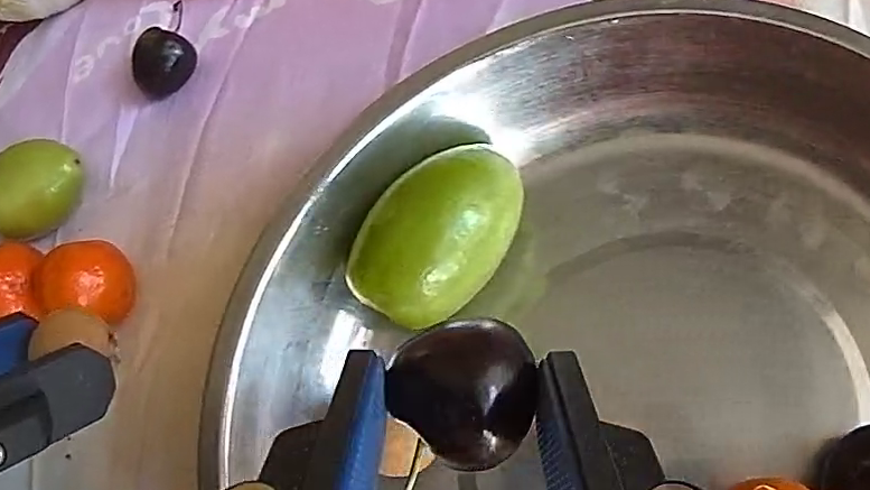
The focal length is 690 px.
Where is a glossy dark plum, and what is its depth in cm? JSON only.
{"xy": [466, 391], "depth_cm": 11.5}
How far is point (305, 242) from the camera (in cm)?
18.9
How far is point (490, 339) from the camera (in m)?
0.121
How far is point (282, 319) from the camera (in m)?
0.184
